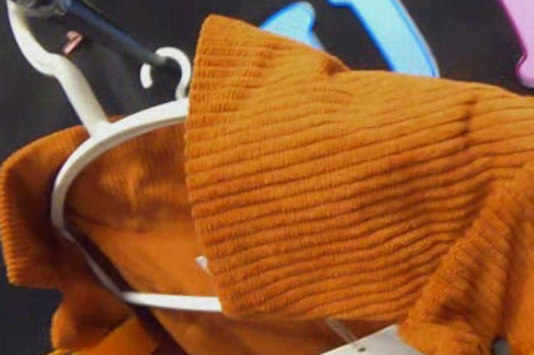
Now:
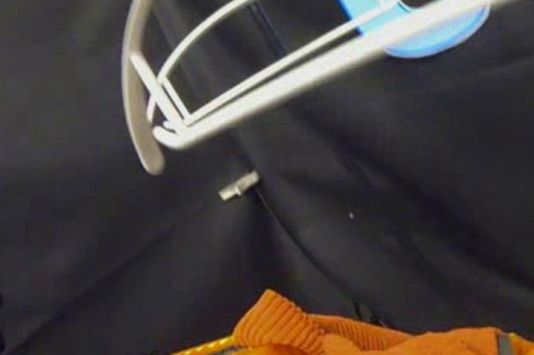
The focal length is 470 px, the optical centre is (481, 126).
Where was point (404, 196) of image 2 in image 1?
hidden
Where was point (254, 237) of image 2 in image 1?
hidden
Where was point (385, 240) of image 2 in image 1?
hidden
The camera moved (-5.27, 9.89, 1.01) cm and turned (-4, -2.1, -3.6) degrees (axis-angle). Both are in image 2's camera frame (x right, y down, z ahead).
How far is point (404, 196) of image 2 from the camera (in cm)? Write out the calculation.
Match in image 1: hidden, so can't triangulate
Estimated depth: about 100.9 cm
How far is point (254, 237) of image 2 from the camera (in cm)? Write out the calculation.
Match in image 1: hidden, so can't triangulate
Estimated depth: about 109.1 cm
